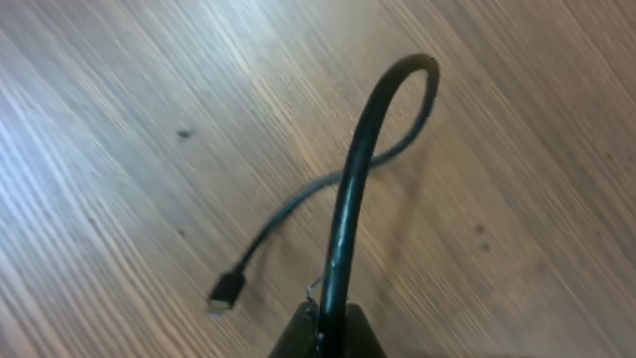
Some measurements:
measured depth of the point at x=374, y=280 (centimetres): 27.4
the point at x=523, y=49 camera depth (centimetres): 26.5
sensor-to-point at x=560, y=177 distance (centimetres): 27.0
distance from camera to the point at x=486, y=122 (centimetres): 26.8
